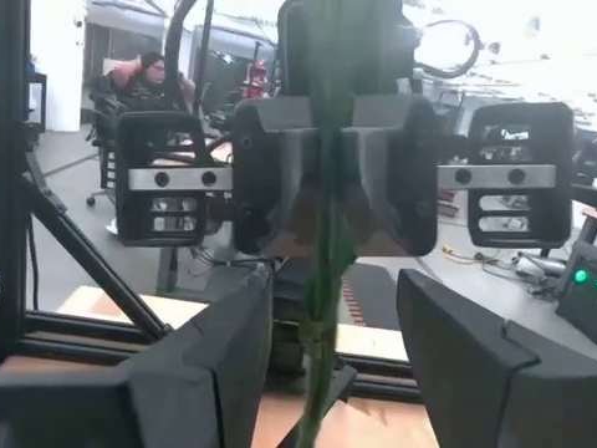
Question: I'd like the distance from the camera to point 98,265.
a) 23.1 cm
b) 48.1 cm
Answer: b

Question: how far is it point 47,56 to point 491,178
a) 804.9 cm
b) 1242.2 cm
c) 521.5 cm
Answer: c

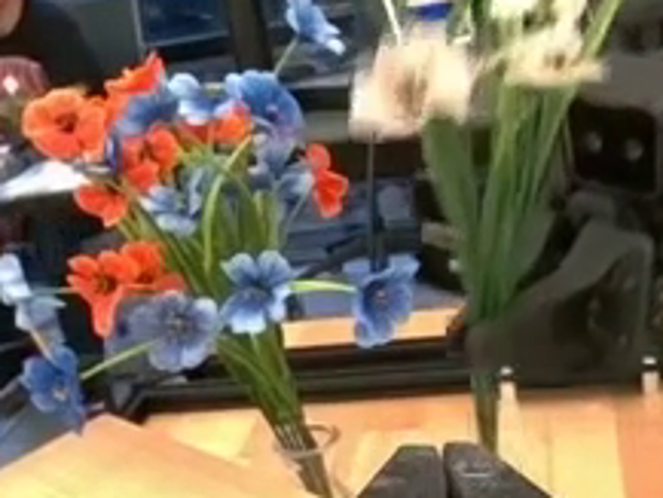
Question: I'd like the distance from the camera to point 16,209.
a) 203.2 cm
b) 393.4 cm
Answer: a

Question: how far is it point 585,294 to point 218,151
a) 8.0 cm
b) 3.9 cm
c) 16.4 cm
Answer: c

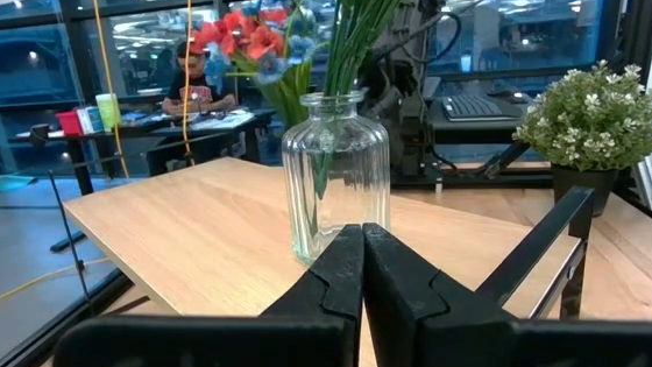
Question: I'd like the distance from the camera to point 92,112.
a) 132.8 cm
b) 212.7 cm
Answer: b

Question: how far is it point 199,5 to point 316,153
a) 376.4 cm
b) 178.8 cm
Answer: a

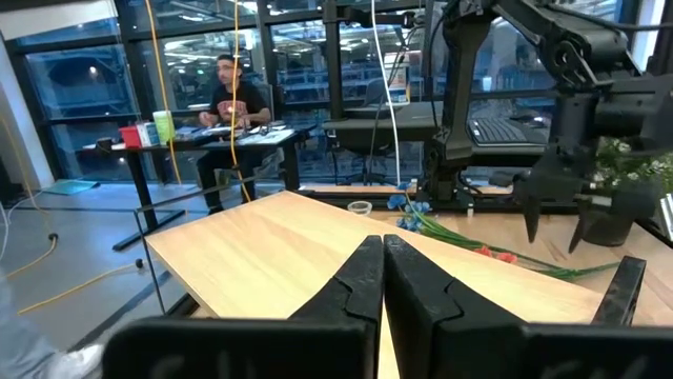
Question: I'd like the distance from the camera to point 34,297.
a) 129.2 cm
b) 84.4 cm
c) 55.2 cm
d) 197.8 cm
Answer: d

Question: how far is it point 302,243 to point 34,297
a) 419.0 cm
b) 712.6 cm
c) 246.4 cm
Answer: c

